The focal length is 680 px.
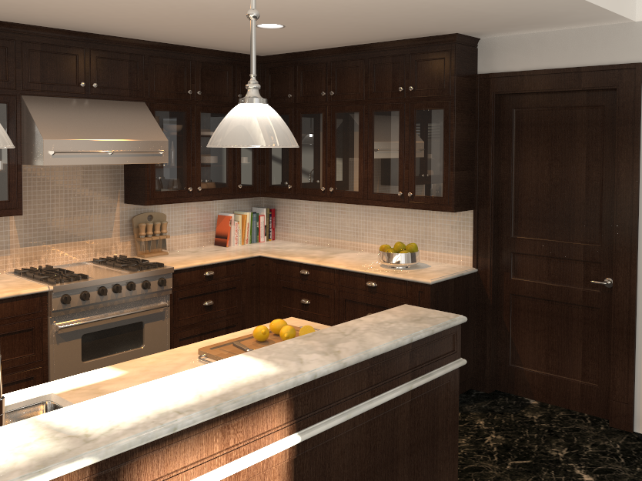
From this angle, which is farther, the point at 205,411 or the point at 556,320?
the point at 556,320

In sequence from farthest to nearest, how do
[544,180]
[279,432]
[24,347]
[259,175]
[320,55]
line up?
[259,175]
[320,55]
[544,180]
[24,347]
[279,432]

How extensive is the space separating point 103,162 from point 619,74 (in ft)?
11.2

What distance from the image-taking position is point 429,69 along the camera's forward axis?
4.78 metres

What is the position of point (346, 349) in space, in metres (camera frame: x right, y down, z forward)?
(0.09, 0.38, 2.46)

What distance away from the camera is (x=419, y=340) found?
2703 millimetres

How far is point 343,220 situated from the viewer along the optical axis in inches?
231

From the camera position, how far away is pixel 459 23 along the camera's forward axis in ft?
13.8

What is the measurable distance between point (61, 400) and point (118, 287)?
2.21 m

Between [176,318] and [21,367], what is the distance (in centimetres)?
116

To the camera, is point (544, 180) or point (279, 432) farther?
point (544, 180)

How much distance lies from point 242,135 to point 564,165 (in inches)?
122

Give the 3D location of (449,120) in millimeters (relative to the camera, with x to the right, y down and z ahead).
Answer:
(904, -844, 4715)

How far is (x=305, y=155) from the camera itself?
569 cm

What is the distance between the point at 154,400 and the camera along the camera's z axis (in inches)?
78.4

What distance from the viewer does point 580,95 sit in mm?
4444

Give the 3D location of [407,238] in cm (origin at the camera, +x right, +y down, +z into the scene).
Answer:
(69, -1, 544)

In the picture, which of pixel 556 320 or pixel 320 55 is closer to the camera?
pixel 556 320

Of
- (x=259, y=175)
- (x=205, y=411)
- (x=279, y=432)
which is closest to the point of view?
(x=205, y=411)

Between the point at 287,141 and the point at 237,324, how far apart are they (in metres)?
3.58

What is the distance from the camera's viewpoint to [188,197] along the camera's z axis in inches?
216

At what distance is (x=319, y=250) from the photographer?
19.1 feet

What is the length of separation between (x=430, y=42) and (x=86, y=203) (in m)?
2.83
